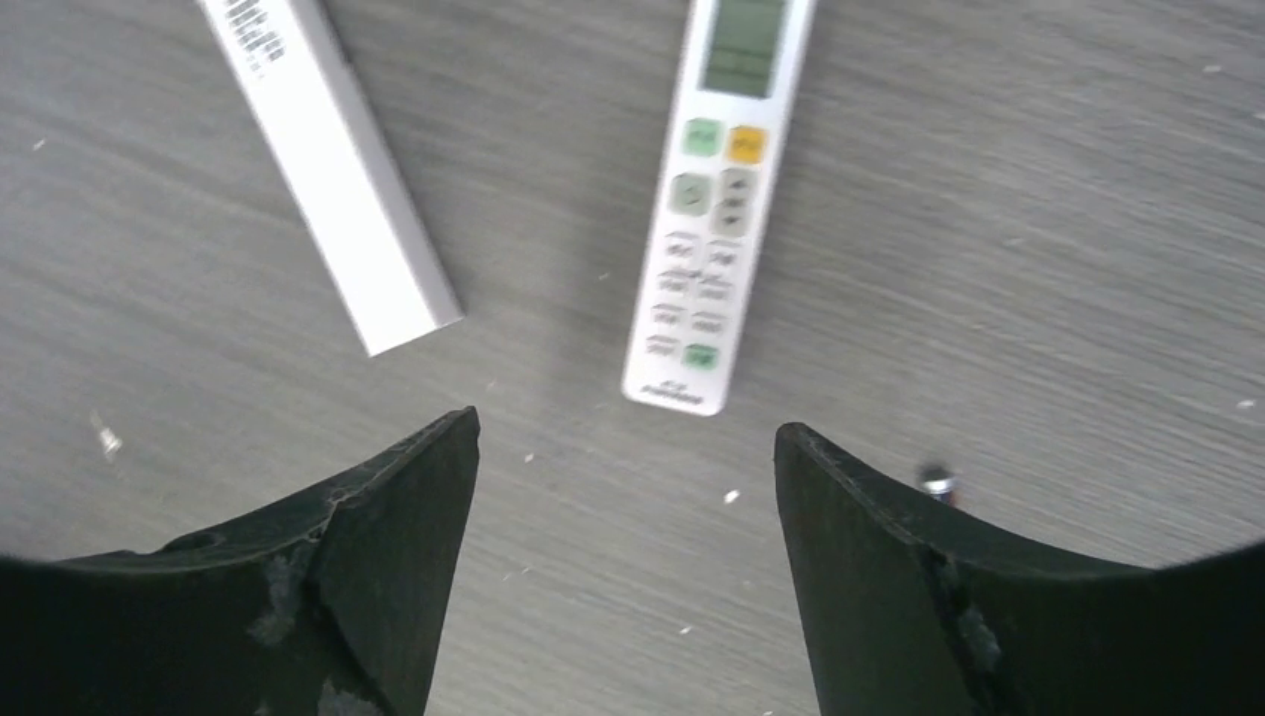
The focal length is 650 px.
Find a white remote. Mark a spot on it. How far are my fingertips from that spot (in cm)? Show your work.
Where the fingertips would meet: at (622, 433), depth: about 14.9 cm
White remote: at (749, 33), depth: about 19.5 cm
Ahead = object depth - fingertip depth = 19.5 - 14.9 = 4.6 cm
Right of the fingertips: about 3.8 cm
Down from the fingertips: about -11.6 cm
Distance = sqrt(ahead^2 + right^2 + down^2) = sqrt(4.6^2 + 3.8^2 + (-11.6)^2) = 13.0 cm
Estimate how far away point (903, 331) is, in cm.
22.5
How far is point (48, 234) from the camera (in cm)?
27.1
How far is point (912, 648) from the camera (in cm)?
7.7
